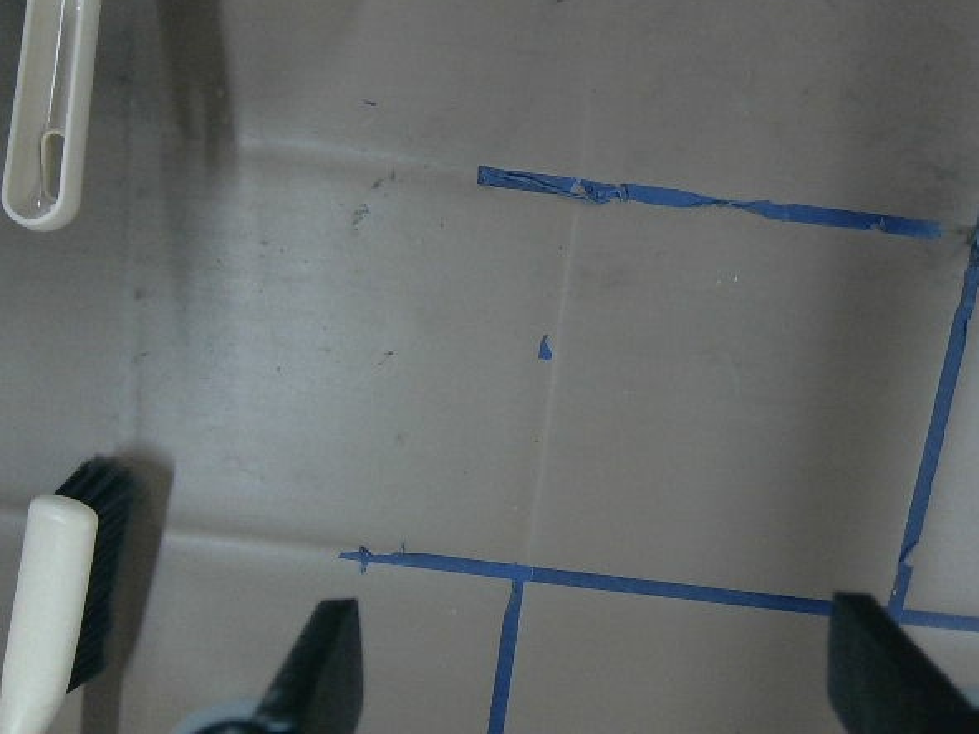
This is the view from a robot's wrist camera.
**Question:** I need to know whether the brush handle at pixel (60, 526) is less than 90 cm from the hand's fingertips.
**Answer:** Yes

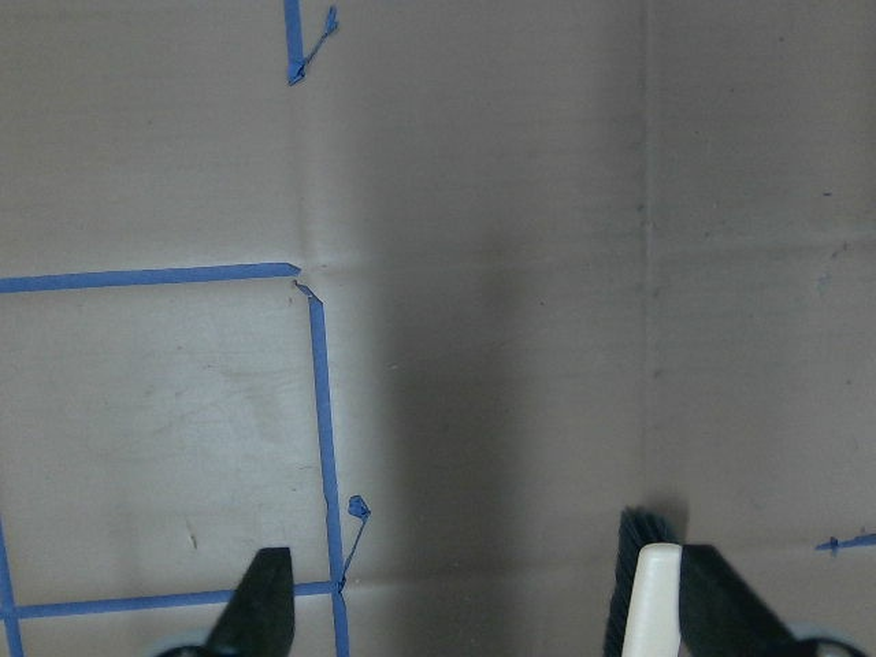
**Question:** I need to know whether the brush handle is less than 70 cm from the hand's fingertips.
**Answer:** Yes

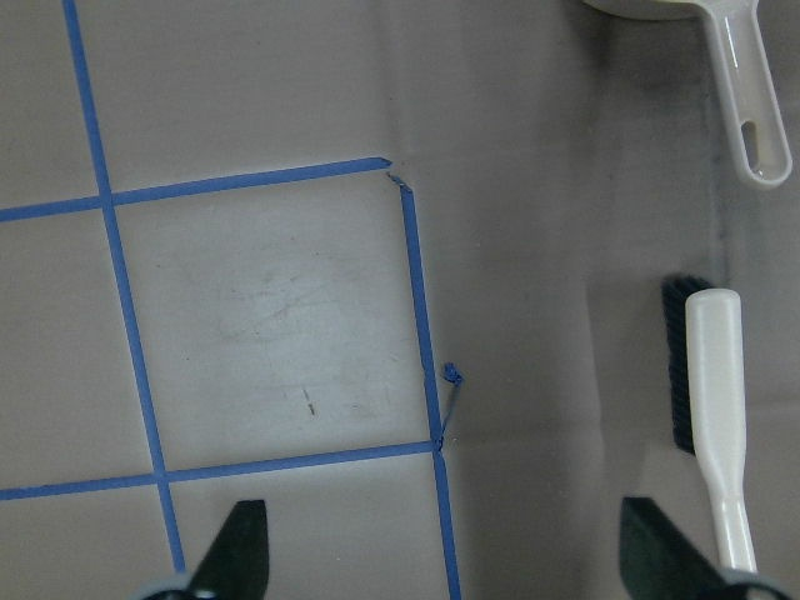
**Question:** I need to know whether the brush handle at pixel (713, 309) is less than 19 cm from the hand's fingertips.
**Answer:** No

